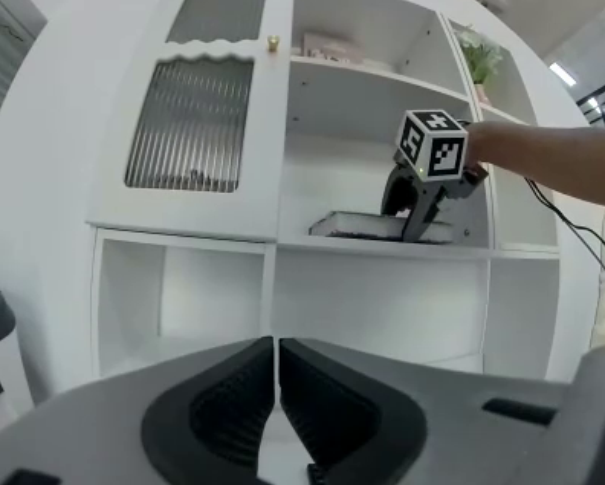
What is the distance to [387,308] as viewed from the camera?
58.9 cm

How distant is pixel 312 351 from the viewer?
94 mm

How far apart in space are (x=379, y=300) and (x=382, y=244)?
11.10 inches

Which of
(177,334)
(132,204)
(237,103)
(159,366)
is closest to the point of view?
(159,366)

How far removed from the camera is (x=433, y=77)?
1.616 feet

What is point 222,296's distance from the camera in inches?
20.76

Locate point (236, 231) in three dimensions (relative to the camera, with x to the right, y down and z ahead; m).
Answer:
(-0.087, -0.014, 0.292)

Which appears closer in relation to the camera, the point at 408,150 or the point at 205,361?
the point at 205,361

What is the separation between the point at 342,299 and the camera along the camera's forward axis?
573 millimetres

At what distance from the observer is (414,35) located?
504 mm

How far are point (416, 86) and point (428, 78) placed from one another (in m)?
0.237

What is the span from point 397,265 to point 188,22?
738 mm

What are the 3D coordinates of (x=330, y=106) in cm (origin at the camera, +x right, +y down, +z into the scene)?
(6.8, -29.7, 46.1)

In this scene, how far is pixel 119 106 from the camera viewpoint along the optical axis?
0.270 m

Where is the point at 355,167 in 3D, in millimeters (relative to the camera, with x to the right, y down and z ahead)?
(142, -196, 591)

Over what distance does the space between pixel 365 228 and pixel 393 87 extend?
11.31 inches

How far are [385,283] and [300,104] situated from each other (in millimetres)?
483

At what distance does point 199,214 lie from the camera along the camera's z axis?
11.24 inches

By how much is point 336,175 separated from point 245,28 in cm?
39.1

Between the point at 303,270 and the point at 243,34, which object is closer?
the point at 243,34

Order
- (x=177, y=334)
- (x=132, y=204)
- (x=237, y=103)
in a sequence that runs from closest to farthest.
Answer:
(x=132, y=204) → (x=237, y=103) → (x=177, y=334)

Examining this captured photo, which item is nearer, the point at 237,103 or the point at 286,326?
the point at 237,103

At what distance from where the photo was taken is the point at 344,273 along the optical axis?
577 mm
